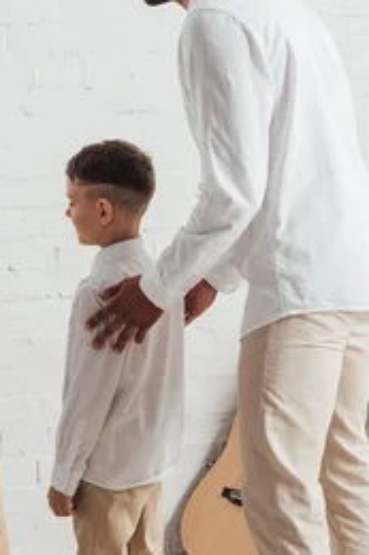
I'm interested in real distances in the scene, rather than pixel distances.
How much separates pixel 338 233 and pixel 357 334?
0.69ft

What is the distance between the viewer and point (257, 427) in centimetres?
215

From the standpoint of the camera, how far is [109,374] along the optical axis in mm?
2265

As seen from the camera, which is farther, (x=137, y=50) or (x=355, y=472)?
(x=137, y=50)

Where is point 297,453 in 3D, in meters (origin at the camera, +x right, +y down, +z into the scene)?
(0.17, 0.27, 2.16)

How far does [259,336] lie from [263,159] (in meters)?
0.28

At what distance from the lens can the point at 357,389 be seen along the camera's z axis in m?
2.35

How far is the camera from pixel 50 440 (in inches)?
124

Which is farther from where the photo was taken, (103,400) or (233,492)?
(233,492)

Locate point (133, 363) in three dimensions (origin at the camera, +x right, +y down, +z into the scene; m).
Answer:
(-0.08, 0.14, 2.28)

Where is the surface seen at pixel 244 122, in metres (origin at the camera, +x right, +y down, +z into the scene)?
(0.09, -0.22, 2.04)

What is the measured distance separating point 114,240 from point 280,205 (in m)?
0.31

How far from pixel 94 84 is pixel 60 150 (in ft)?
0.53

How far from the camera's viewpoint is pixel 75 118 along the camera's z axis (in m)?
3.07

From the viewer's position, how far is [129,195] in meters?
2.27

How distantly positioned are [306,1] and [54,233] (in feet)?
2.52

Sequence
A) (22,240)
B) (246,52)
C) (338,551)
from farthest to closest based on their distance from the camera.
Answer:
(22,240) > (338,551) > (246,52)

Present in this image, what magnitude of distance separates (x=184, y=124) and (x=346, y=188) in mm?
1038

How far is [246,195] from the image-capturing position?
6.73ft

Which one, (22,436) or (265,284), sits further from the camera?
(22,436)

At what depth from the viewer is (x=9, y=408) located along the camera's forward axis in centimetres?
313

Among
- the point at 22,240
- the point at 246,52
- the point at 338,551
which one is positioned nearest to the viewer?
the point at 246,52

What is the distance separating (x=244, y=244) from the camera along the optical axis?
2.18 meters
